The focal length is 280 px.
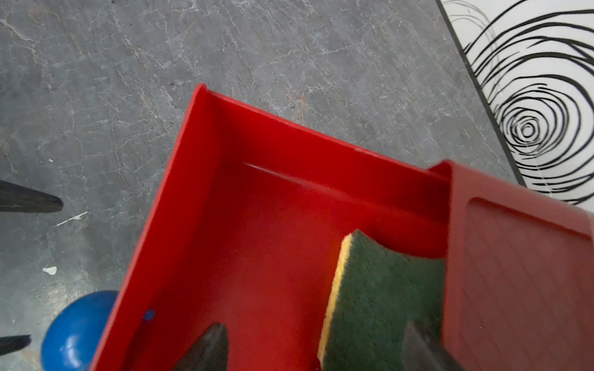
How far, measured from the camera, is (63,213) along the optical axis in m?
0.282

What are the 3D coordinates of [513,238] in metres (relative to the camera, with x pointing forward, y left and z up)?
(0.107, -0.088, -0.020)

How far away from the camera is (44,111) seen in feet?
0.983

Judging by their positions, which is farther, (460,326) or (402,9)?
(402,9)

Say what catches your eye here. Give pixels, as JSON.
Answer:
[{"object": "sponge", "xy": [382, 305]}]

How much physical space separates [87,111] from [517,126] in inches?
22.80

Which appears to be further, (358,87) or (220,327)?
(358,87)

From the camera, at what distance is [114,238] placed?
0.934 feet

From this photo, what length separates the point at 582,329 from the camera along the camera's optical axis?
0.103 metres

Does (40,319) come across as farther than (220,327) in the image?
Yes

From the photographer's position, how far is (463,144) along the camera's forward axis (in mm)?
389

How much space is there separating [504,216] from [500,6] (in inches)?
17.63

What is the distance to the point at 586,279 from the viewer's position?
0.108m

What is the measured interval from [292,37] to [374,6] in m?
0.150

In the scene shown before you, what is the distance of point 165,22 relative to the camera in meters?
0.346

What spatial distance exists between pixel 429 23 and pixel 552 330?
0.461 meters

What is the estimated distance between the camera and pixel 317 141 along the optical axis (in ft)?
0.404

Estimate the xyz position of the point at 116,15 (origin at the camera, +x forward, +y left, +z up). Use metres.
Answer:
(0.337, 0.210, 0.187)
